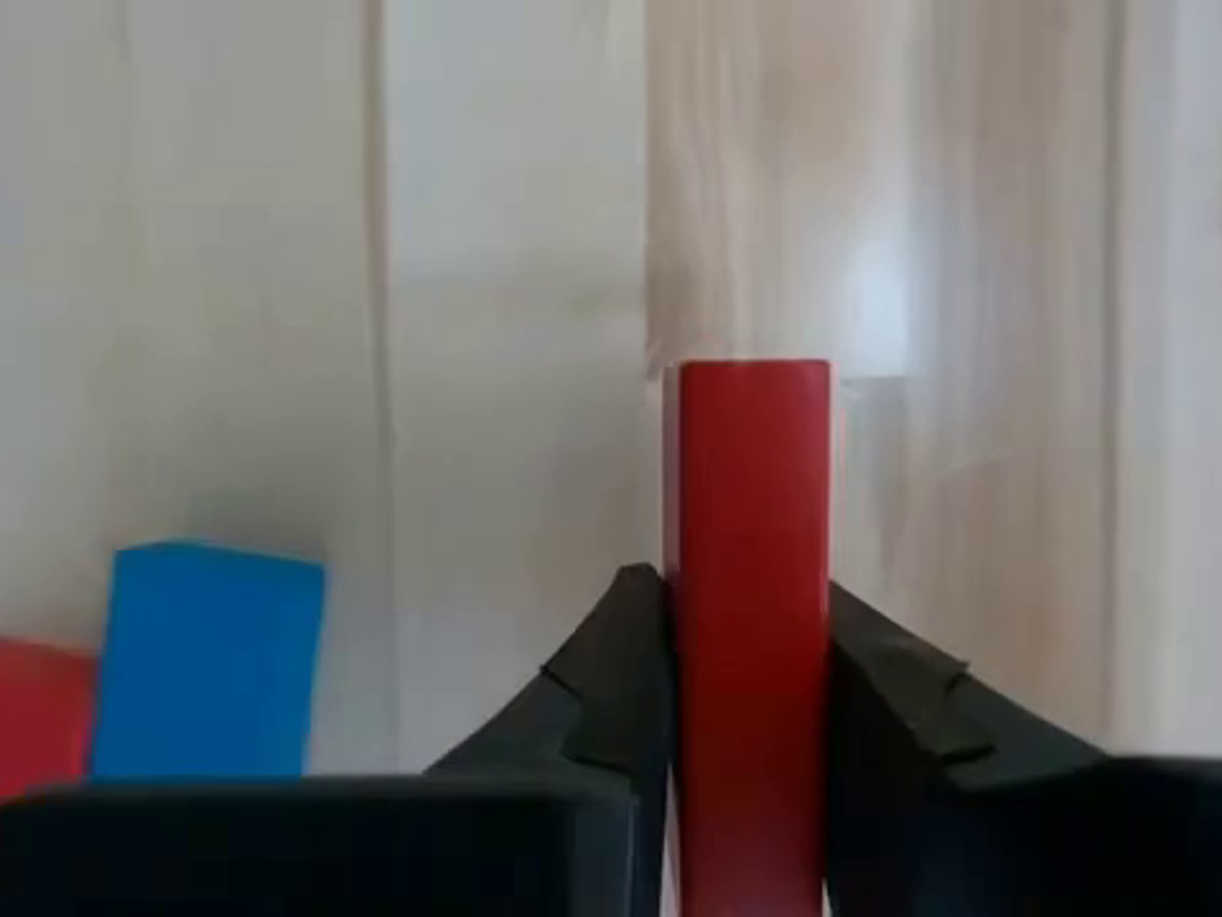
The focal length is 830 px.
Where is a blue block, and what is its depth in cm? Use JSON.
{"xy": [215, 610], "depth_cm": 13.2}
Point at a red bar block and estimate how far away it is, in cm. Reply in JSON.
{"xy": [747, 424], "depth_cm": 8.2}
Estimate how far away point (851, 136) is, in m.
0.141
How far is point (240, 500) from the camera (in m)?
0.145
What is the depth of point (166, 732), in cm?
13.0
